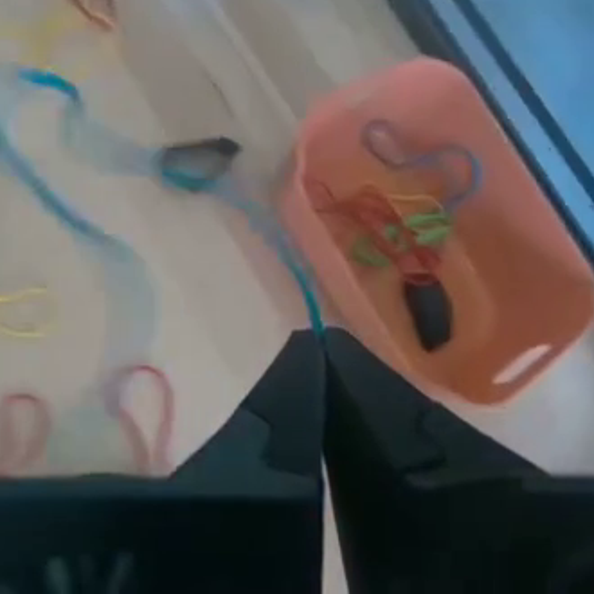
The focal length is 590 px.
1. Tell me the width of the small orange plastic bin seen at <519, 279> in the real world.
Approximately 15.6 centimeters.
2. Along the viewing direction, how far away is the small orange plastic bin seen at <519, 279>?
Approximately 41.1 centimeters.
